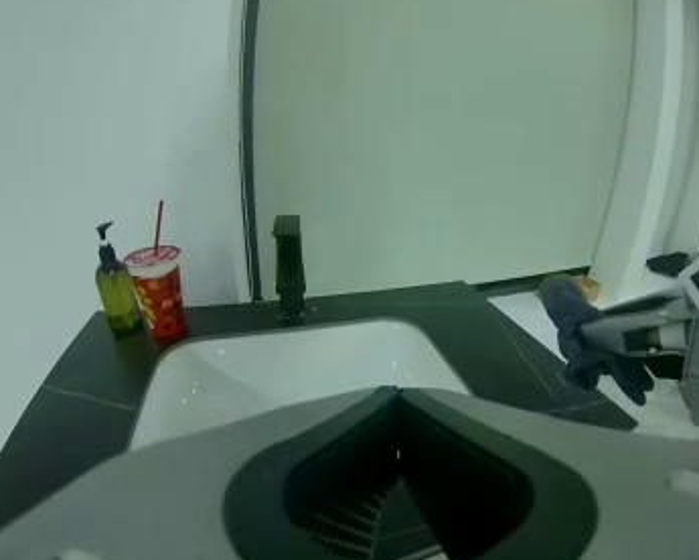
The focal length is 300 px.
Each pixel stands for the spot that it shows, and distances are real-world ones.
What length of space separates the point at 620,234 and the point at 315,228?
1.34m

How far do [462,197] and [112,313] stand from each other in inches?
38.24

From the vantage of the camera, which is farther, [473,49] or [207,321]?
[473,49]

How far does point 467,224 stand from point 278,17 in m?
0.86

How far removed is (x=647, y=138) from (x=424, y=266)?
1140 mm

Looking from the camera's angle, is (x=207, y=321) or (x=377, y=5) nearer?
(x=207, y=321)

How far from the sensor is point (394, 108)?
775 mm

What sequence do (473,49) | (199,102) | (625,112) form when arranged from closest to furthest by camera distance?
(199,102)
(473,49)
(625,112)

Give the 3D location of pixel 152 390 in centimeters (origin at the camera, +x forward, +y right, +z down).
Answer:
(39.3, -27.4, 15.8)

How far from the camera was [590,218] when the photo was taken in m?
1.11

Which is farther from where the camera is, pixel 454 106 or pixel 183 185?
pixel 454 106

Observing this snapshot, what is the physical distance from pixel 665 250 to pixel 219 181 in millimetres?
2549

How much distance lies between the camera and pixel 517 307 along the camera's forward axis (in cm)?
116.0

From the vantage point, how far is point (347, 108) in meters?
0.76

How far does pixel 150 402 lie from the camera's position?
0.38 m

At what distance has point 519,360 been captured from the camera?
441 mm

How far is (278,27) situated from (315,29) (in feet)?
0.31

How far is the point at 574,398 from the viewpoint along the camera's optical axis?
0.35m

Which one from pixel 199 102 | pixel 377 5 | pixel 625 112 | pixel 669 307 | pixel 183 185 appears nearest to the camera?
pixel 669 307

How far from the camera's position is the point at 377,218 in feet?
3.02

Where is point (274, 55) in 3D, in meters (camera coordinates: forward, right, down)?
(0.660, -0.209, -0.566)

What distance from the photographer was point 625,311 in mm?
233

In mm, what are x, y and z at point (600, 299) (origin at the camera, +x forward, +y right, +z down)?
(1176, 1181, 126)
